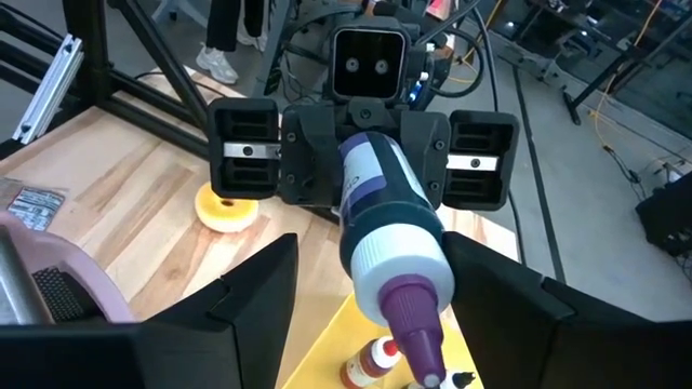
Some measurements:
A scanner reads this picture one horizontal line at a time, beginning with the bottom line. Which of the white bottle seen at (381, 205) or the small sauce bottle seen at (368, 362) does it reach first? The small sauce bottle
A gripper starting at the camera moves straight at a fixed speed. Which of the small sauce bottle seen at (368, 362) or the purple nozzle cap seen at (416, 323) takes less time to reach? The purple nozzle cap
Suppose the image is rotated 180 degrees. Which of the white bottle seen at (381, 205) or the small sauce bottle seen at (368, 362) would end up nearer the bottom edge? The white bottle
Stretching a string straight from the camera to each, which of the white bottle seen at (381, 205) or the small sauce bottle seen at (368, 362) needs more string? The small sauce bottle
